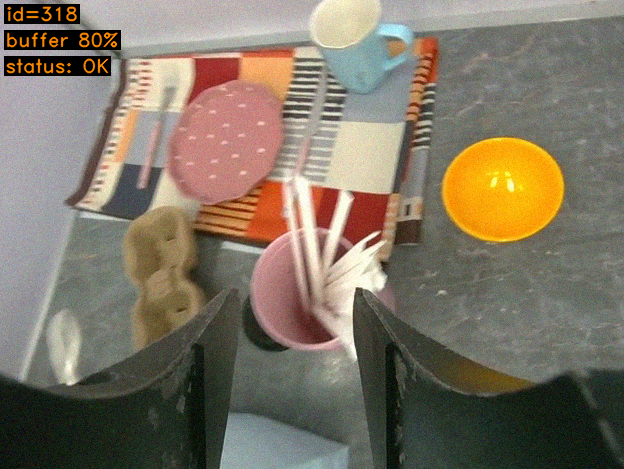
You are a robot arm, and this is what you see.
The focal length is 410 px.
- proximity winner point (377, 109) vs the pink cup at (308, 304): the pink cup at (308, 304)
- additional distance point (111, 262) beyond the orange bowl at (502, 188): 7.4 inches
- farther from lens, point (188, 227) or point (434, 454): point (188, 227)
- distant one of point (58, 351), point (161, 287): point (58, 351)
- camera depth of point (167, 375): 2.9 inches
